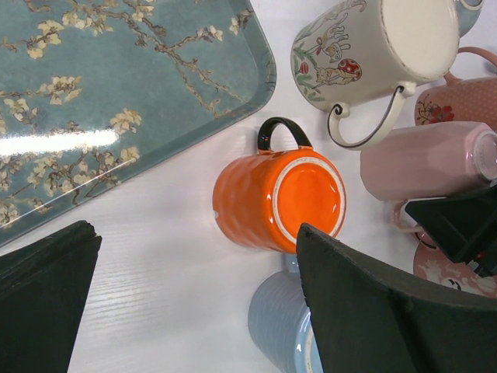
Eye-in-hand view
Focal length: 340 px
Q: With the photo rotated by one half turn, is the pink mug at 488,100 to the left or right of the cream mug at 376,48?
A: left
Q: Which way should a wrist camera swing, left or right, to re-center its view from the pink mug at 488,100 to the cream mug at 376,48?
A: left
